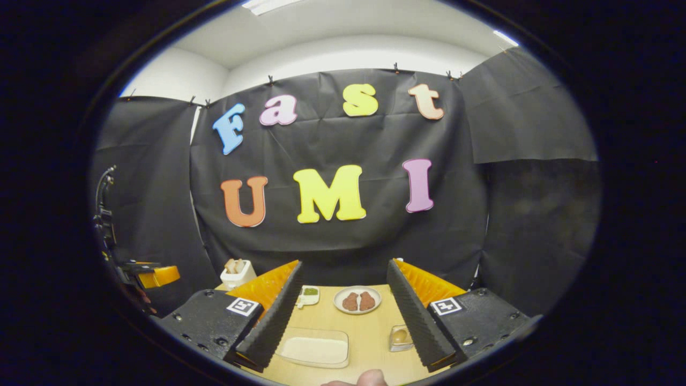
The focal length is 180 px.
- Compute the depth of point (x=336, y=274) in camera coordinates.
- 35.6 inches
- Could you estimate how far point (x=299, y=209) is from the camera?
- 35.0 inches
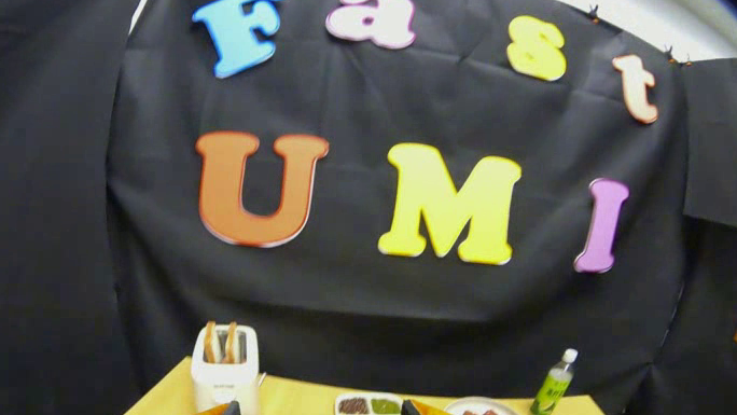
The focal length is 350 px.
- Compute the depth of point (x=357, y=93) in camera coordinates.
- 31.3 inches
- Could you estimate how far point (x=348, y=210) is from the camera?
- 31.4 inches
